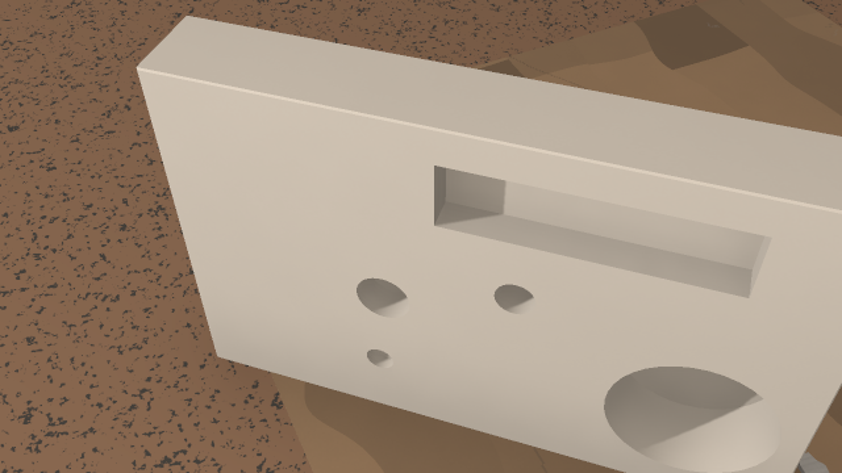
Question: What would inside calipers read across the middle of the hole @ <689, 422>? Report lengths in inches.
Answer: 1.9

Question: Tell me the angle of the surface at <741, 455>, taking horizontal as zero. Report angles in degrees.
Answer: 47

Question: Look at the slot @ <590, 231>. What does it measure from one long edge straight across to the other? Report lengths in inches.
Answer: 0.8

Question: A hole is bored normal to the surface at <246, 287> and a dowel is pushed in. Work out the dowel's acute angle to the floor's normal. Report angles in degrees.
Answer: 90

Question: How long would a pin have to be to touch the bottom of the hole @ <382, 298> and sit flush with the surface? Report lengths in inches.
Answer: 0.4

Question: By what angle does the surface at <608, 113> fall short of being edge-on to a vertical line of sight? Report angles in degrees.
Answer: 90

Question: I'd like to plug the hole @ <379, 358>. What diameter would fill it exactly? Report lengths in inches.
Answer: 0.3

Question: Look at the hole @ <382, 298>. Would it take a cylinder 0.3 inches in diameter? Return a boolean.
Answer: true

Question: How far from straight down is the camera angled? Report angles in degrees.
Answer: 45

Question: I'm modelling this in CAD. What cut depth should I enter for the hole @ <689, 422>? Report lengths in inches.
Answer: 0.9

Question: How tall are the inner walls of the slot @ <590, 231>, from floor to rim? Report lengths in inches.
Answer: 0.4

